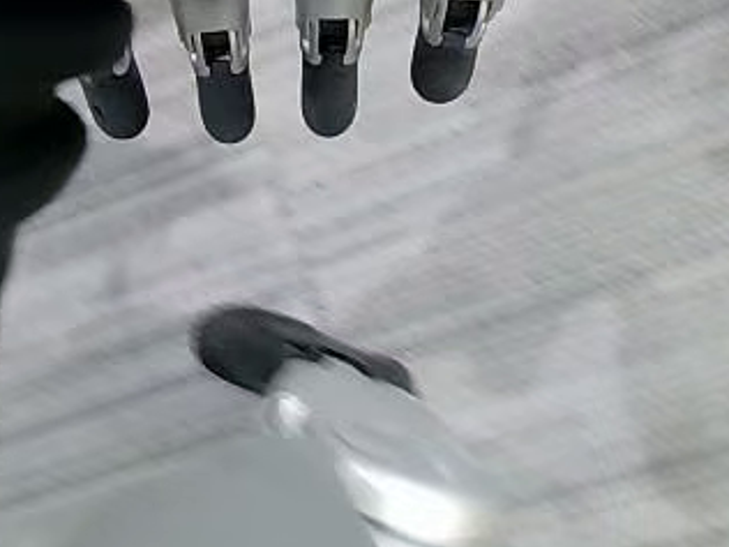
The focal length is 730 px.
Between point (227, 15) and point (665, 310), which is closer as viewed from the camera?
point (227, 15)

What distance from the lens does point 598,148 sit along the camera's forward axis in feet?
2.057

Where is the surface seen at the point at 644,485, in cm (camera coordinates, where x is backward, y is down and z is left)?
(-63.7, 16.7, -21.9)

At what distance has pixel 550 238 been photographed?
63.2cm

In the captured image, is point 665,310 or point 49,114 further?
point 665,310

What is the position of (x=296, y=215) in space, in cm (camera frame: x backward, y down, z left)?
(-64.5, -5.1, 6.1)

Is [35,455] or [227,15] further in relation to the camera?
[35,455]

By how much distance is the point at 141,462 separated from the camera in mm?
660

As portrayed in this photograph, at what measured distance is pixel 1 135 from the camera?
61 mm

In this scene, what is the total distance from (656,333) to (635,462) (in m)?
0.105

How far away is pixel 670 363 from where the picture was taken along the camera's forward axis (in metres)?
0.631

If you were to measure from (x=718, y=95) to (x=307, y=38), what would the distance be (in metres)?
0.558

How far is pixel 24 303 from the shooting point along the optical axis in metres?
0.668

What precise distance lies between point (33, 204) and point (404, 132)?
0.584m

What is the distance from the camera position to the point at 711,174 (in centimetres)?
62.2

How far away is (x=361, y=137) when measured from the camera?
63.9 centimetres

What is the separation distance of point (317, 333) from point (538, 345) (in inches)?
7.24

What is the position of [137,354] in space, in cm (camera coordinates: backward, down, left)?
(-65.8, 7.5, 21.0)

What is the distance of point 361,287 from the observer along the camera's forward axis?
643 millimetres

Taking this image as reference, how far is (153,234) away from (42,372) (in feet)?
0.562

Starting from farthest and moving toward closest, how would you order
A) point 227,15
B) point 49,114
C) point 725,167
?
point 725,167, point 227,15, point 49,114

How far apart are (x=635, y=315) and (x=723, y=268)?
75 millimetres

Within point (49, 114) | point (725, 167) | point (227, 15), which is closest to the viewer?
point (49, 114)
